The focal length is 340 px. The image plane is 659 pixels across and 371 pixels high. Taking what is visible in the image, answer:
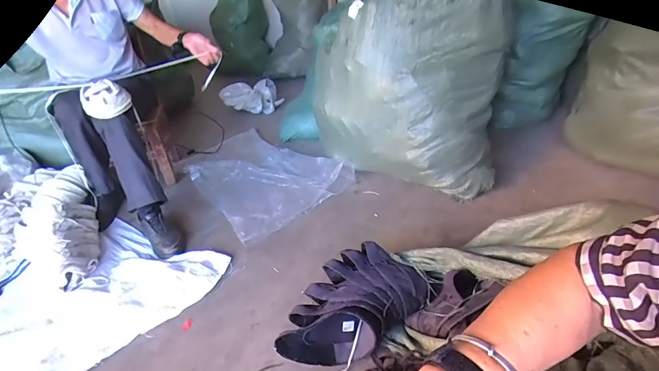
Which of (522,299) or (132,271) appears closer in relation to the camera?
(522,299)

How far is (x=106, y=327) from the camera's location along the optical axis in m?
0.962

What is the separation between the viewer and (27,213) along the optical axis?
127.9cm

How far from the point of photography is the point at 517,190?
1.487m

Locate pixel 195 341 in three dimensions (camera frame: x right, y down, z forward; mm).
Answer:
(-362, 420, 927)

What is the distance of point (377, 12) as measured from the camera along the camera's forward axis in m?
1.118

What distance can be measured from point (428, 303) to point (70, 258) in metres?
1.093

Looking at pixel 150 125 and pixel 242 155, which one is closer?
pixel 150 125

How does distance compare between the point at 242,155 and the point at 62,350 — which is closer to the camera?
the point at 62,350

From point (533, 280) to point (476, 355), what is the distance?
0.315 feet

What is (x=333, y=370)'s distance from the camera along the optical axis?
829mm

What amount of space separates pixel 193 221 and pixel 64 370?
0.649 m

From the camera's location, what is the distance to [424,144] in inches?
54.02

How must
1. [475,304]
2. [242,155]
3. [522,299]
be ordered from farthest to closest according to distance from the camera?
1. [242,155]
2. [475,304]
3. [522,299]

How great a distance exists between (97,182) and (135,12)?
2.253 ft

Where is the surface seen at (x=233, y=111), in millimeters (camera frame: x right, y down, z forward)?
(-664, -515, 2384)

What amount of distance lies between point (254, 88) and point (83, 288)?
1807 millimetres

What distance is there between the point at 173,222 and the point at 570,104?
7.760ft

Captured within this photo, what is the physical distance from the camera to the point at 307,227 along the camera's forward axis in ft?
4.322

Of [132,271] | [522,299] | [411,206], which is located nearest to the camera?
[522,299]

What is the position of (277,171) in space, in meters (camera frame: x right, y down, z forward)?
(-0.254, -0.067, 1.695)

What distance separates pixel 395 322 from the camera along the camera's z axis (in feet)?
2.834

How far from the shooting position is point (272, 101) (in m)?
2.538
